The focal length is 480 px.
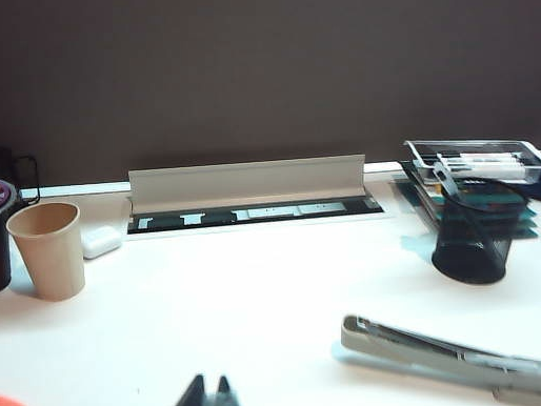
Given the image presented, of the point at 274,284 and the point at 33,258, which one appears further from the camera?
the point at 274,284

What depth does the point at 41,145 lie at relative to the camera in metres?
0.706

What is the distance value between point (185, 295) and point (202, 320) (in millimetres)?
49

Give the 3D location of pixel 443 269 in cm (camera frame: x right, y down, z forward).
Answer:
(20.7, 8.0, 58.2)

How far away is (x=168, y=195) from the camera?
0.736m

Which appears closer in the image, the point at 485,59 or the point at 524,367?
the point at 524,367

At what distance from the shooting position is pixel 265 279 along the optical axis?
0.570 meters

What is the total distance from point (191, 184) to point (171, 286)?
219mm

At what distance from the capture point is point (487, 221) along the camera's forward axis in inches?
21.15

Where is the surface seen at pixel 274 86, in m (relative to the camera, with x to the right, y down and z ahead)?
(0.005, -0.177, 0.725)

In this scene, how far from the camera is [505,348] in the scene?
47.2cm

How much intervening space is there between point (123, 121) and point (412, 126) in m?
0.465

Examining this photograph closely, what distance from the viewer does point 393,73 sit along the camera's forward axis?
75.0cm

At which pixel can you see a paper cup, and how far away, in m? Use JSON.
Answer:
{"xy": [48, 248], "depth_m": 0.491}

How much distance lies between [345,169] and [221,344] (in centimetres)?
39.1

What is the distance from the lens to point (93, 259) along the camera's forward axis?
0.606 m

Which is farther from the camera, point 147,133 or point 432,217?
point 147,133

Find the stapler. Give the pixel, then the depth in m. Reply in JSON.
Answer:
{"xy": [458, 357], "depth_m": 0.419}

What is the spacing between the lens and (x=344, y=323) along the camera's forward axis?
44.1cm
